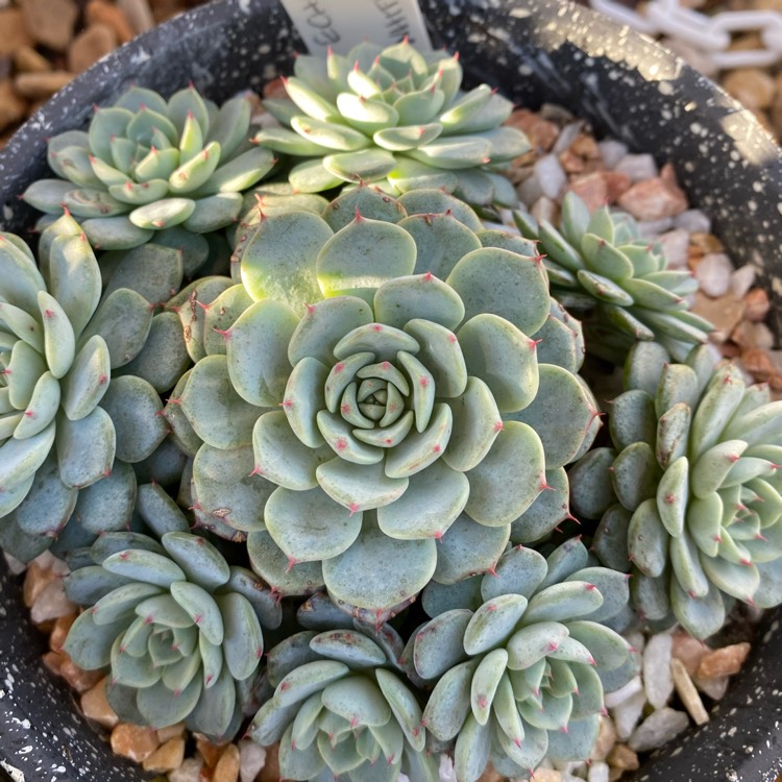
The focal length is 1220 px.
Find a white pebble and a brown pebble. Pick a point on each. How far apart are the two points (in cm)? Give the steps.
White pebble: at (658, 669), depth ≈ 33.1 cm
Brown pebble: at (688, 692), depth ≈ 32.6 cm
Offset across the image ≈ 0.9 cm
Depth offset = 33.1 - 32.6 = 0.5 cm
Straight-line distance = sqrt(offset across the image^2 + depth offset^2) = sqrt(0.9^2 + 0.5^2) = 1.0 cm
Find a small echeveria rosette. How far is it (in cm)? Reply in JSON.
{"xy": [385, 401], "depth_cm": 28.5}
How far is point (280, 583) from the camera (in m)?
0.289
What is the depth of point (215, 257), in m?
0.344
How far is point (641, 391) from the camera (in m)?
0.316
